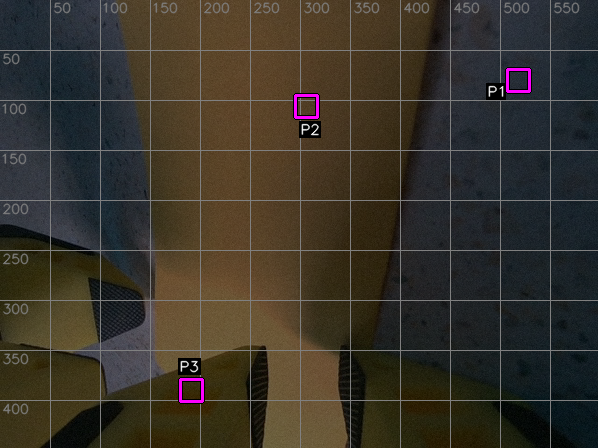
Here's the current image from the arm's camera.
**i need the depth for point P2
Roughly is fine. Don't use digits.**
three inches

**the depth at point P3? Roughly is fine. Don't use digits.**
three inches

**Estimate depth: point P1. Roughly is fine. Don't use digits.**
two inches

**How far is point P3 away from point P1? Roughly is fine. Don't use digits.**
three inches

